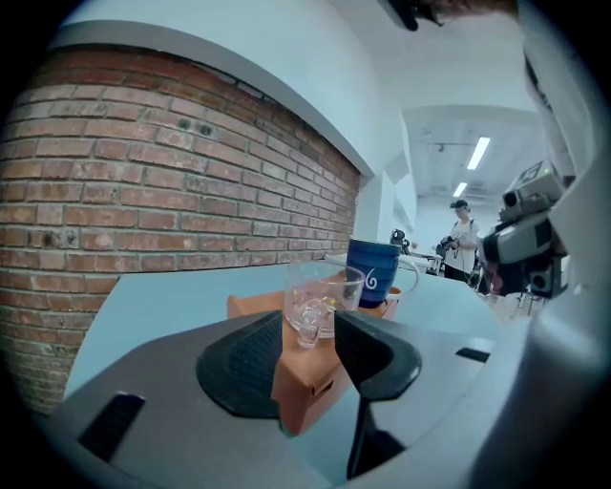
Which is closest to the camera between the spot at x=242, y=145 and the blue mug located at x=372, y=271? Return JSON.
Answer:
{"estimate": "blue mug located at x=372, y=271"}
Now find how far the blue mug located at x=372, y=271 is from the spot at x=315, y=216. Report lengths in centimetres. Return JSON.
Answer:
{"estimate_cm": 61.2}
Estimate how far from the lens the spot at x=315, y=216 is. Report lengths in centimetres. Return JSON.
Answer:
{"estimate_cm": 75.3}
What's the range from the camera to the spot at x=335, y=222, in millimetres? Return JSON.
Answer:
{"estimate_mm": 901}
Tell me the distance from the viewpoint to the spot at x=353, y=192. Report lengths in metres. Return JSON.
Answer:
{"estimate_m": 1.032}
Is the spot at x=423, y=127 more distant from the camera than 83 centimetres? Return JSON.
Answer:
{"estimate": true}
